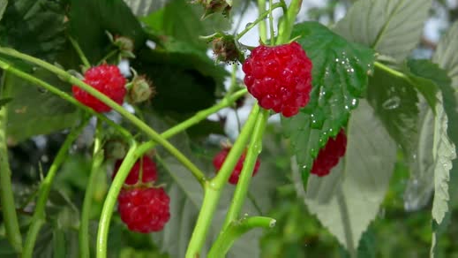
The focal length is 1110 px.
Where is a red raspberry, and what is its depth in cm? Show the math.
Position in the image: (279, 77)
Opposite edges: (258, 46), (299, 108)
Apparent size = √((299 − 258)² + (108 − 46)²) = 74 px
True size ≈ 2.2 cm
Distance = focal length × true size ÷ apparent size = 1110 × 2.2 ÷ 74 = 33.0 cm
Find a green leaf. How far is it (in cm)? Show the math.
Position in the image: (326, 89)
Opposite edges: (304, 181), (340, 36)
Apparent size = √((340 − 304)² + (181 − 36)²) = 149 px
True size ≈ 4.7 cm
Distance = focal length × true size ÷ apparent size = 1110 × 4.7 ÷ 149 = 35.0 cm
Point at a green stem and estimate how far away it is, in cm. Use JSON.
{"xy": [88, 90], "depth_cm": 33.3}
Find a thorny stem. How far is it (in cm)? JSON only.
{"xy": [5, 178], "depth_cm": 34.9}
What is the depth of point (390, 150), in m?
0.441
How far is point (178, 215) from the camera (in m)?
0.431
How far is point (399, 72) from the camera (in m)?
0.392
